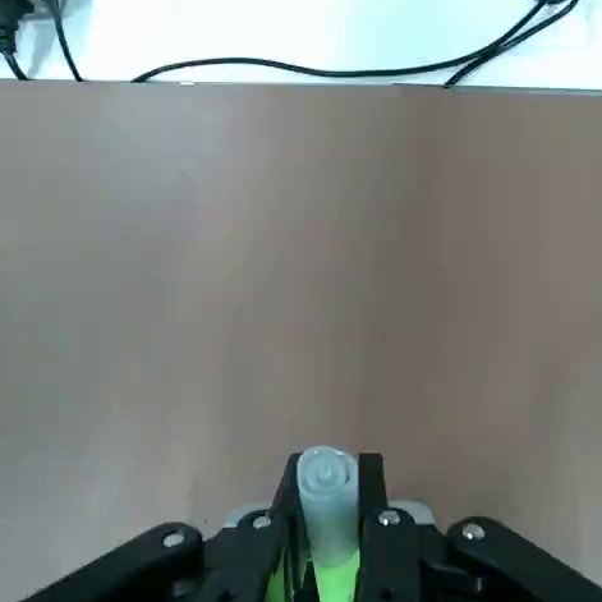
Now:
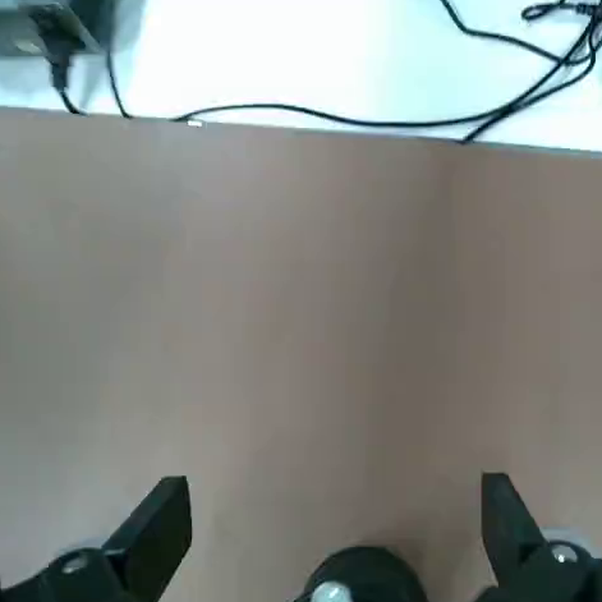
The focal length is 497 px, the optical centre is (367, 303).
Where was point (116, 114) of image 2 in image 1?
[69, 79]
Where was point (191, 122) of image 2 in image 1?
[150, 82]
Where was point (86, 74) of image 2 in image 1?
[36, 39]
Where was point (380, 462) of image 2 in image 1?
[370, 428]
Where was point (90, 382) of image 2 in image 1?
[46, 362]
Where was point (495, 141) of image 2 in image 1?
[479, 84]
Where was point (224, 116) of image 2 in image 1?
[186, 75]
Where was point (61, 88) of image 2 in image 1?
[10, 54]
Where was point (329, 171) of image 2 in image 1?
[301, 124]
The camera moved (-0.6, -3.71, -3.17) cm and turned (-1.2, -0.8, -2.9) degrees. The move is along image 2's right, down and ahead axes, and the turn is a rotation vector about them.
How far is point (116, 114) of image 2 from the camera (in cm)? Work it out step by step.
Match in image 1: (69, 79)
Lens distortion: small
Without the rotation = (69, 79) rotated by (1.2, 0.8, 2.9) degrees = (87, 54)
Shift in y = 54 - 114 = -60 px
Pixels from centre = 54 - 303 = -249 px
Depth = (focal length * move down - pixels from centre * move ahead) / shift = (497 * (-3.71) - (-249) * (-3.17)) / (-60) = (-1843.87 - 789.33) / (-60) = -2633.2 / (-60) = 43.9 cm
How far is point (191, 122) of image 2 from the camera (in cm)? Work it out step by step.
Match in image 1: (150, 82)
Lens distortion: small
Without the rotation = (150, 82) rotated by (1.2, 0.8, 2.9) degrees = (168, 60)
Shift in y = 60 - 122 = -62 px
Pixels from centre = 60 - 303 = -243 px
Depth = (focal length * move down - pixels from centre * move ahead) / shift = (497 * (-3.71) - (-243) * (-3.17)) / (-62) = (-1843.87 - 770.31) / (-62) = -2614.18 / (-62) = 42.2 cm
